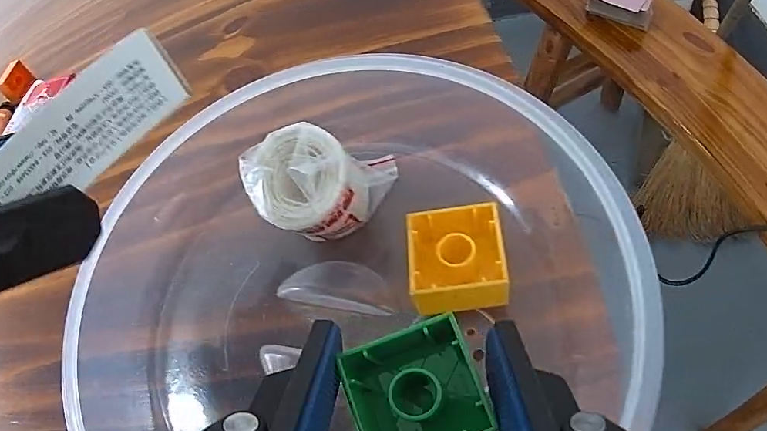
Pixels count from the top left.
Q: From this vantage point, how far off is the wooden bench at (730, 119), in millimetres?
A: Roughly 533 millimetres.
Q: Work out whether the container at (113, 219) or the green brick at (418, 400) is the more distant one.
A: The container is farther.
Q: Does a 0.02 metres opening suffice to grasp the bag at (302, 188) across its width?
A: No.
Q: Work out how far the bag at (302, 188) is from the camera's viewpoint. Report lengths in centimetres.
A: Close to 16.3 centimetres.
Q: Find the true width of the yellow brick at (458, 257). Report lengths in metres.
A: I'd put it at 0.033 metres.
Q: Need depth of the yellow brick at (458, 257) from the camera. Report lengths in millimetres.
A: Looks like 160 millimetres.
